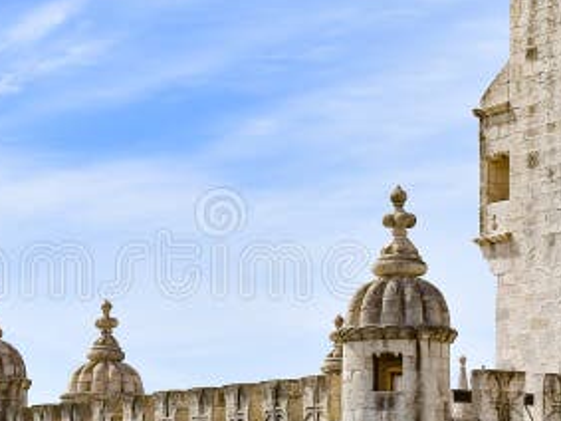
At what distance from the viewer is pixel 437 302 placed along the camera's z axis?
3423cm

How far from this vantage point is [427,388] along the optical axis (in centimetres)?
3392

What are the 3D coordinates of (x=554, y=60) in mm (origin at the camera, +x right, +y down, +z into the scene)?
(4598, -2523, 38171)

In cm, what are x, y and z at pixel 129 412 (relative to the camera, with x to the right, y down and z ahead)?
(-275, 369, 4074)

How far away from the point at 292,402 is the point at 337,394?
1.25 m

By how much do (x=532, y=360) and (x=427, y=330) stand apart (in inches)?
180

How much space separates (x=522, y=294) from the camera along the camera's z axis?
3817cm

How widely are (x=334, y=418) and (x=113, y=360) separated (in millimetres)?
13675

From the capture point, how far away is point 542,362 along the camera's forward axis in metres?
37.6

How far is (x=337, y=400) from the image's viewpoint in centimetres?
3540

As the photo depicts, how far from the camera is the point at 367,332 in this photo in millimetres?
33950

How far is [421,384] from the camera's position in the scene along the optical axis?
33879 millimetres

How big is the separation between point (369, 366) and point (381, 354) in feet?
0.84

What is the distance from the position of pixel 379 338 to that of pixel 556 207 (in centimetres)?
521

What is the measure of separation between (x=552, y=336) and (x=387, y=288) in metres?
4.36

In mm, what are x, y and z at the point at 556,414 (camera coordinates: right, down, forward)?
(4346, 3219, 35716)

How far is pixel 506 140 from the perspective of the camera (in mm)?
38971

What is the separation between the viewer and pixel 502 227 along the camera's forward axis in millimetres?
38755
